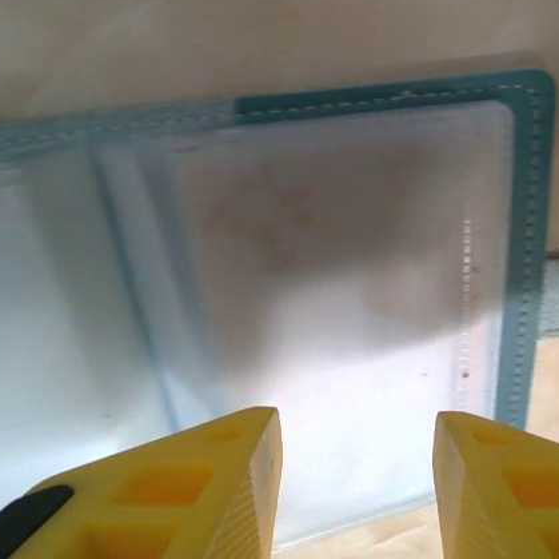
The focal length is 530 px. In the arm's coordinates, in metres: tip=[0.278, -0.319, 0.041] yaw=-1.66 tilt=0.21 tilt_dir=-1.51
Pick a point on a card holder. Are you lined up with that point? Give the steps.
Card holder: pixel (316, 255)
Going straight down, the gripper lands at: (336, 353)
Gap right in the picture ≈ -0.004 m
Gap up in the picture ≈ 0.024 m
Picture right, in the arm's axes = (cos(yaw), sin(yaw)) = (cos(-1.66), sin(-1.66)) = (-0.089, -0.996)
Picture up, in the arm's axes = (-sin(yaw), cos(yaw)) = (0.996, -0.089)
Move = gap right * picture right + gap up * picture up = -0.004 * (-0.089, -0.996) + 0.024 * (0.996, -0.089) = (0.024, 0.002) m
Goal = tip + move = (0.278, -0.319) + (0.024, 0.002) = (0.302, -0.317) m
Length of the move = sqrt(0.024^2 + 0.002^2) = 0.024 m
Lined up (within 0.02 m)? 0.024 >= 0.02, so no
